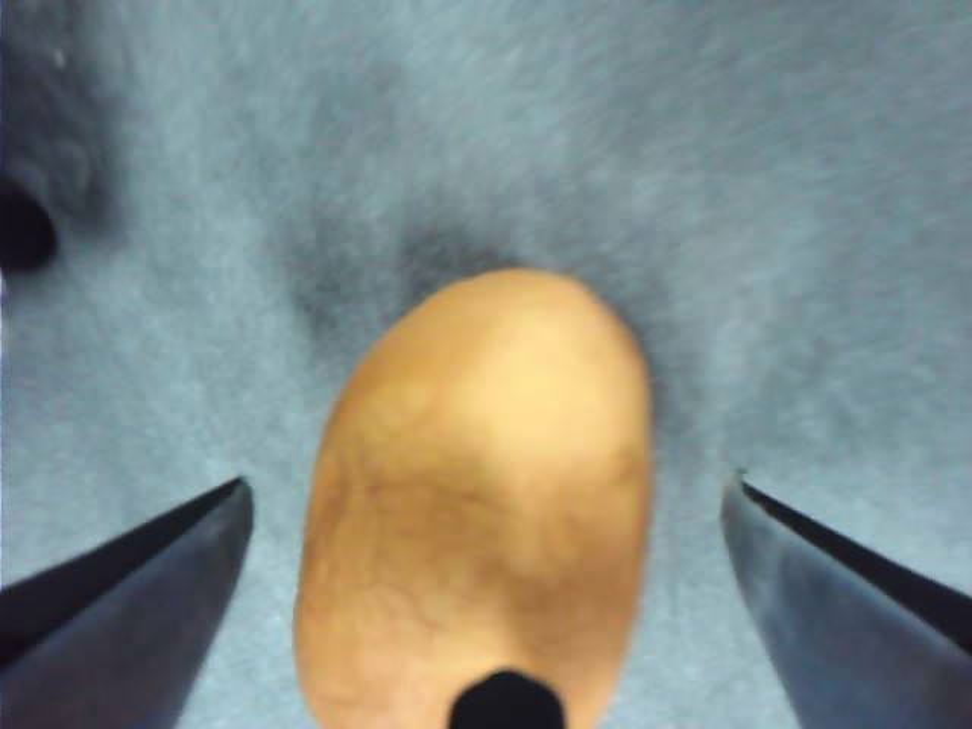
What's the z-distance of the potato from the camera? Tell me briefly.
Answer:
It's roughly 9.5 cm from the lens.
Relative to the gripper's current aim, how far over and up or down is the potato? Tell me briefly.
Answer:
That's 0.4 cm to the left and 2.2 cm up.
